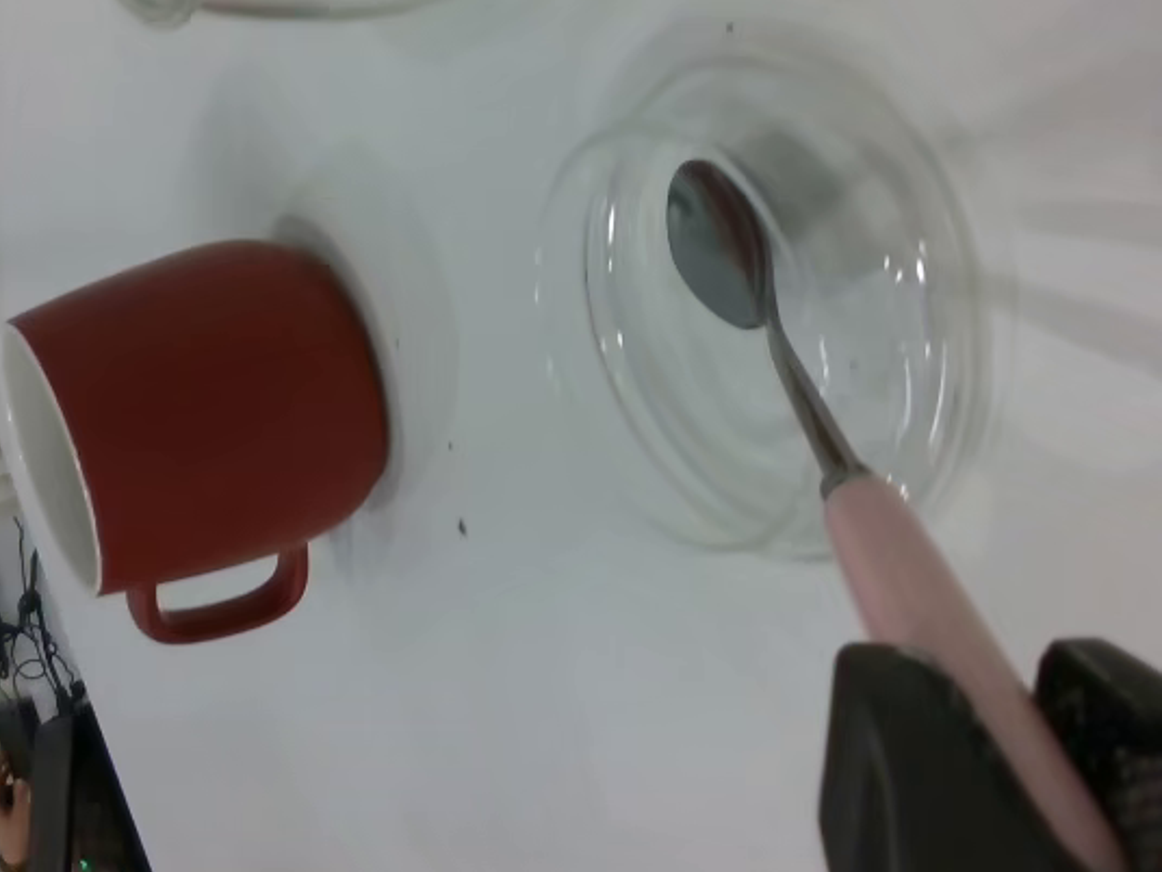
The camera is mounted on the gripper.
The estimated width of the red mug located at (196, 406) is 0.11 m.
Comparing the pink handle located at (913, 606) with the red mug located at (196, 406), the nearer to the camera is the pink handle.
